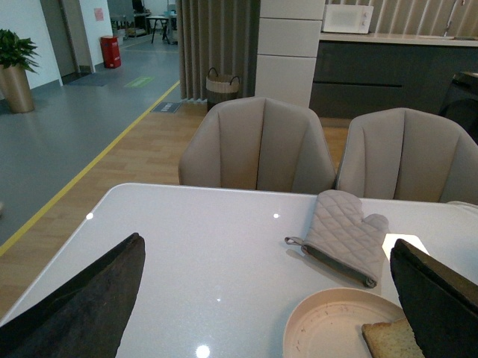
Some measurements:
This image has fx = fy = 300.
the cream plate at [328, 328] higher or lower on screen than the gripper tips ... lower
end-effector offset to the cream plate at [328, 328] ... 12.4cm to the right, 33.6cm down, 19.4cm forward
